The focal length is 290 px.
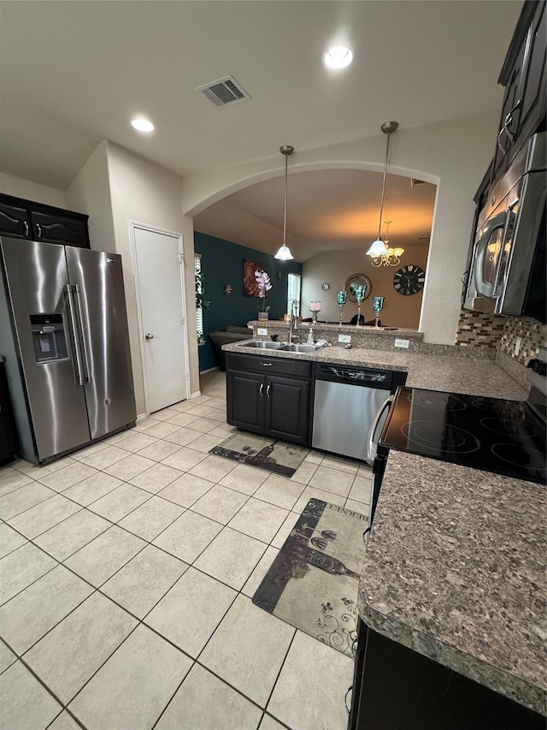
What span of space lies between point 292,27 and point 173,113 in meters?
1.15

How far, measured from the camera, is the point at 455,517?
0.64m

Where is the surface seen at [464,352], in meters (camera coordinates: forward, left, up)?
(2.37, -1.56, 0.10)

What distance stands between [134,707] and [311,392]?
6.37ft

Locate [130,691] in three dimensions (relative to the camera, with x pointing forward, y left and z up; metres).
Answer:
(1.05, 0.52, -1.19)

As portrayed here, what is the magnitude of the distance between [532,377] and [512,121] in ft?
3.61

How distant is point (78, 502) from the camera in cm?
197

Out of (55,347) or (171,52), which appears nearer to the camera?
(171,52)

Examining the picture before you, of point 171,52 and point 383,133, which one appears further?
point 383,133

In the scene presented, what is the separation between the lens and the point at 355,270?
8578mm

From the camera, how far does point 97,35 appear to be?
1.60 m

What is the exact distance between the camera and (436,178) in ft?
7.57

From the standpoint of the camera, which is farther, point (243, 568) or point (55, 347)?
point (55, 347)

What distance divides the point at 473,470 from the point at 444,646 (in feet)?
1.77

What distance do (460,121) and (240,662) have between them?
11.5 feet

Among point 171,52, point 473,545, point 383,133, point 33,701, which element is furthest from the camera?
point 383,133

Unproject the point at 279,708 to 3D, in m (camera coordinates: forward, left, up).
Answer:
(1.02, -0.02, -1.20)

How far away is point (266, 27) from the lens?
1.52 m

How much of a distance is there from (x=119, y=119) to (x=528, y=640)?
342 centimetres

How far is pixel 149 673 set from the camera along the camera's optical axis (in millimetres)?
1101

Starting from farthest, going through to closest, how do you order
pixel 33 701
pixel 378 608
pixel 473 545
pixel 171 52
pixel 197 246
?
1. pixel 197 246
2. pixel 171 52
3. pixel 33 701
4. pixel 473 545
5. pixel 378 608

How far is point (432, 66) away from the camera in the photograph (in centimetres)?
171

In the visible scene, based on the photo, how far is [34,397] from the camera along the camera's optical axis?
227 centimetres
